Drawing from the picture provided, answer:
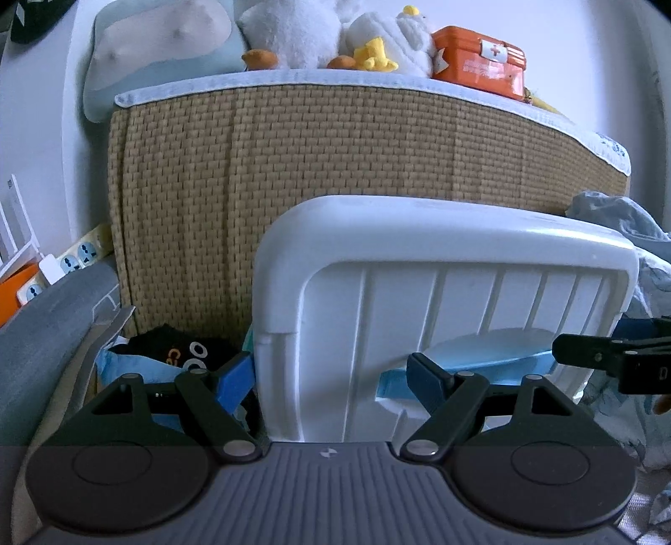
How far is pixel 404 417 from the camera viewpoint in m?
0.145

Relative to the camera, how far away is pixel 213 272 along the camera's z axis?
43.5cm

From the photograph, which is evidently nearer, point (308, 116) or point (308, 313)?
point (308, 313)

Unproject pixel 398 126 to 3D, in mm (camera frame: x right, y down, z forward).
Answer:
(98, -227, 417)

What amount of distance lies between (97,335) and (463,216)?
37.3cm

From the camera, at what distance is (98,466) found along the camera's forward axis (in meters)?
0.042

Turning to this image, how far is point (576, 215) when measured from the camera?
41.9 cm

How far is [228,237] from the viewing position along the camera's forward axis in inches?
16.54

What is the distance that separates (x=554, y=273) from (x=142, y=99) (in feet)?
1.684

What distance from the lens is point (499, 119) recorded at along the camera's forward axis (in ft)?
1.414

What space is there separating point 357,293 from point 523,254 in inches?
3.05

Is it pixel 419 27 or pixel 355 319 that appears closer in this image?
pixel 355 319

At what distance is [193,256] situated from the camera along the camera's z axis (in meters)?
0.424

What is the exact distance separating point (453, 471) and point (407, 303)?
0.281 feet

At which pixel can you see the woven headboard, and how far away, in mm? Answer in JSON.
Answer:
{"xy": [293, 167], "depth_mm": 412}

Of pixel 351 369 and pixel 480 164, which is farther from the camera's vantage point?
pixel 480 164

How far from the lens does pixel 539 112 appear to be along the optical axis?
43.2 centimetres

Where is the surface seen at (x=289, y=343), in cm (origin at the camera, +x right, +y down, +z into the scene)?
(-1.7, 2.5, 12.6)
